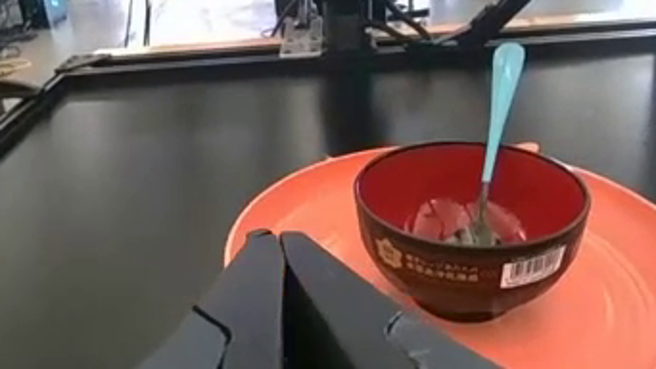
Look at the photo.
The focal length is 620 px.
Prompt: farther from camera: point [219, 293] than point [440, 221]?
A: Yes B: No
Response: B: No

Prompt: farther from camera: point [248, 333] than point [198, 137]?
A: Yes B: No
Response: B: No

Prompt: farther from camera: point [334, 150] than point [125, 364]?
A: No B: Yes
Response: B: Yes

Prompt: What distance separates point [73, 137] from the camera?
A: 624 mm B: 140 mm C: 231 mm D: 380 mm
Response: A: 624 mm

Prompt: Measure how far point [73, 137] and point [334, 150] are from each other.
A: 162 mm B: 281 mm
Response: B: 281 mm

